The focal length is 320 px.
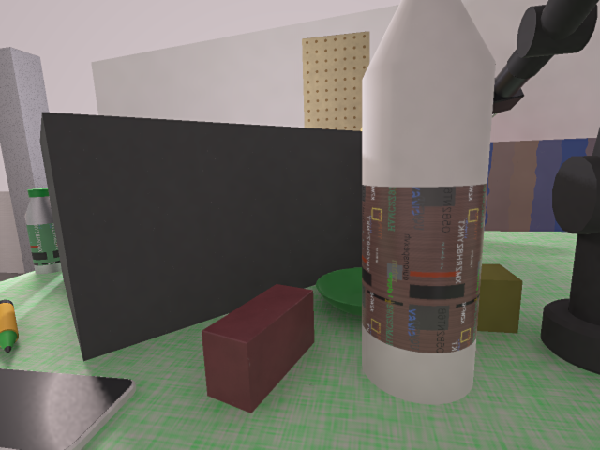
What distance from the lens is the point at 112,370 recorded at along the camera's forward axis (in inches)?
11.18

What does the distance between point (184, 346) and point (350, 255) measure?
0.28 meters

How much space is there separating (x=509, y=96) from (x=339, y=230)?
1.280 feet

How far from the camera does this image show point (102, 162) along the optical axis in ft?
0.95

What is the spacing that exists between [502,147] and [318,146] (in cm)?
75.8

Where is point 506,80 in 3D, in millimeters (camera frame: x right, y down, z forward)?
(343, -240, 539)

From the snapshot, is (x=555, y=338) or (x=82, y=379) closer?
(x=82, y=379)

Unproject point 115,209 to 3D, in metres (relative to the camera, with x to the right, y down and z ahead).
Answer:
(-0.171, -0.014, 0.301)

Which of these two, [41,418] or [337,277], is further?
[337,277]

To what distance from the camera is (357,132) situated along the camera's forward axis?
0.49 m

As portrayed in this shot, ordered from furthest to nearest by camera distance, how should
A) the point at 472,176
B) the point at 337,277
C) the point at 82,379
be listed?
1. the point at 337,277
2. the point at 82,379
3. the point at 472,176

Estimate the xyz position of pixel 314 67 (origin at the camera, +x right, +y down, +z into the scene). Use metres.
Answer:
(0.088, -0.954, 1.962)

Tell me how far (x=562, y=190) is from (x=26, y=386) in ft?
1.54

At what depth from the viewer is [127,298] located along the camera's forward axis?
31.7cm

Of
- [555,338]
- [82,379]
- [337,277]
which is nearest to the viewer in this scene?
[82,379]

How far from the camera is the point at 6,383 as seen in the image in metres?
0.26

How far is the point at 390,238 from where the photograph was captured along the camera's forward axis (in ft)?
0.73

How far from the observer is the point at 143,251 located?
32.1cm

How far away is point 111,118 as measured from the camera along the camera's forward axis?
0.952 ft

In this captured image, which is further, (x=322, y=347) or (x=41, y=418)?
(x=322, y=347)

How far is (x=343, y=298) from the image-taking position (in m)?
0.41

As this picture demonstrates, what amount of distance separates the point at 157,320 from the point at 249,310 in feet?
0.43

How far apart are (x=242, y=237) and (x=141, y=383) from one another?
179 mm
